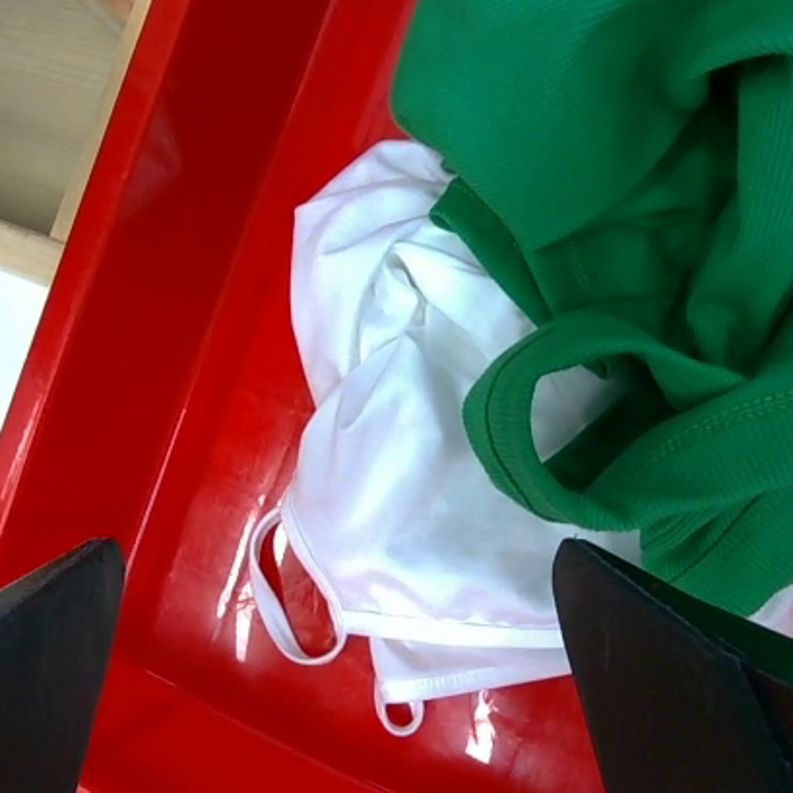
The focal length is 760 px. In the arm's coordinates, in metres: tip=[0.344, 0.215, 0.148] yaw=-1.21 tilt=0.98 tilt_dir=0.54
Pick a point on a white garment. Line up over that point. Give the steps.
White garment: pixel (429, 567)
Spot straight below the gripper: (417, 546)
Gap right in the picture ≈ 0.003 m
Gap up in the picture ≈ -0.006 m
Picture right, in the arm's axes = (cos(yaw), sin(yaw)) = (cos(-1.21), sin(-1.21)) = (0.353, -0.936)
Picture up, in the arm's axes = (-sin(yaw), cos(yaw)) = (0.936, 0.353)
Move = gap right × picture right + gap up × picture up = 0.003 × (0.353, -0.936) + (-0.006) × (0.936, 0.353) = (-0.005, -0.005) m
Goal = tip + move = (0.344, 0.215) + (-0.005, -0.005) = (0.339, 0.210) m
Length of the move = √((-0.005)² + (-0.005)²) = 0.007 m
Lined up to begin with (within 0.02 m)? 0.007 < 0.02, so yes
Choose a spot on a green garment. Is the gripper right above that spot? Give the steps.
Green garment: pixel (706, 189)
Spot straight below the gripper: (417, 546)
Gap right in the picture ≈ 0.088 m
Gap up in the picture ≈ 0.103 m
Picture right, in the arm's axes = (cos(yaw), sin(yaw)) = (cos(-1.21), sin(-1.21)) = (0.353, -0.936)
Picture up, in the arm's axes = (-sin(yaw), cos(yaw)) = (0.936, 0.353)
Move = gap right × picture right + gap up × picture up = 0.088 × (0.353, -0.936) + 0.103 × (0.936, 0.353) = (0.127, -0.046) m
Goal = tip + move = (0.344, 0.215) + (0.127, -0.046) = (0.471, 0.169) m
Length of the move = √(0.127² + (-0.046)²) = 0.135 m
Lined up (within 0.02 m)? 0.135 ≥ 0.02, so no
